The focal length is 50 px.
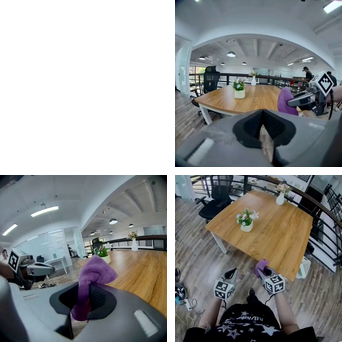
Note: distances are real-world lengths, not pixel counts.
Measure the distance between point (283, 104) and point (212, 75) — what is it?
1496 millimetres

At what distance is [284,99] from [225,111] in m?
0.368

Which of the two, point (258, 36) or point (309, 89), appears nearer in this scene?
point (309, 89)

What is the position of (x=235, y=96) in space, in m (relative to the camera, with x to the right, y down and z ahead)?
(-0.216, 0.120, 0.461)

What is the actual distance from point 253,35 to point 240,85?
1.570 meters

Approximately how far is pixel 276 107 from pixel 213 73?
144.4cm

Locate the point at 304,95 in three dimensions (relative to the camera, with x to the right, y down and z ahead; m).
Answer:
(0.170, 0.047, 0.150)

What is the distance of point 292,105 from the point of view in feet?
0.551

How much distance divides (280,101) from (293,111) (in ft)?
0.210

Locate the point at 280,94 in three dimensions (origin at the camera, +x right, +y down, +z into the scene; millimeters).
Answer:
(96, 47, 214)

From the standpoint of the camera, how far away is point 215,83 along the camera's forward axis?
1048 millimetres

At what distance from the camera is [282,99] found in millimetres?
199

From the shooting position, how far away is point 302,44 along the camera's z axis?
116.4cm

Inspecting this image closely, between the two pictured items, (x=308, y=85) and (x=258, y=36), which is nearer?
(x=308, y=85)

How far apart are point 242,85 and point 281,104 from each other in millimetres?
370

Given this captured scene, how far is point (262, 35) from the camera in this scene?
45.02 inches

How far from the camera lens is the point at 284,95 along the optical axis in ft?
0.659

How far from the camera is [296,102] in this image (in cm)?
15.9

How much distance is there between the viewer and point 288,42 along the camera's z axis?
123.9 cm

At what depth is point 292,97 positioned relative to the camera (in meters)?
0.186
